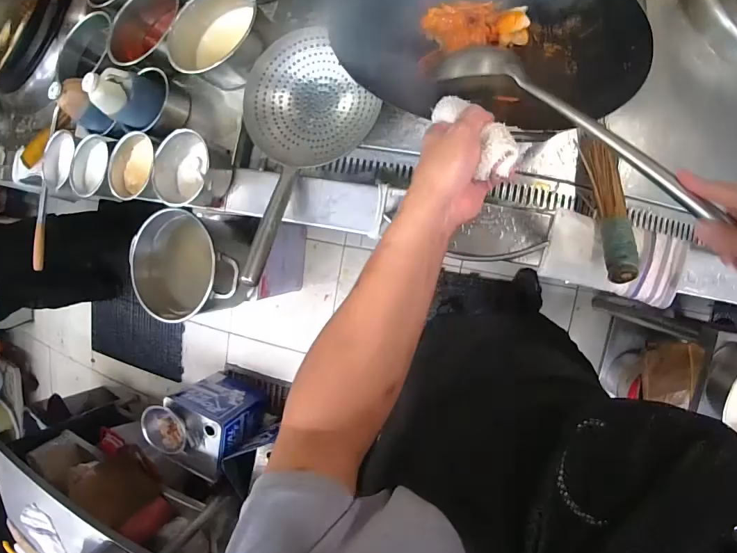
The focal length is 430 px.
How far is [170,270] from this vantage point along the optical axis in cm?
104.9

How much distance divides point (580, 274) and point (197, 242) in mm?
924

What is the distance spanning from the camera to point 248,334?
1.62 metres

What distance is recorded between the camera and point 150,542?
32.87 inches

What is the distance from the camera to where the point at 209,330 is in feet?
5.39

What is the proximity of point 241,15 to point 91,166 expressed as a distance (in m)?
0.41

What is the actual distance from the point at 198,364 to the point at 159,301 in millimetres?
728

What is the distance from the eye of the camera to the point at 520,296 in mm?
1330

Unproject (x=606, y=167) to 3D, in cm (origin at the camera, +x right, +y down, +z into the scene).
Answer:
(36.0, -16.7, 56.5)

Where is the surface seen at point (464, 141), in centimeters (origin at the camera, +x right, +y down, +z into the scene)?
(8.0, -11.5, 34.6)

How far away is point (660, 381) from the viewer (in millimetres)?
841

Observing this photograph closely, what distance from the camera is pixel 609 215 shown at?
55.2cm

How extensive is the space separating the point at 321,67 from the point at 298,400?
57.1cm

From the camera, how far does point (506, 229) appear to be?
61.4cm

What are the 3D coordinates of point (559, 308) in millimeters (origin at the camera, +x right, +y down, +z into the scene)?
(642, 112, 1341)

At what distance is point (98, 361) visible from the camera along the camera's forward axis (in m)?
1.84
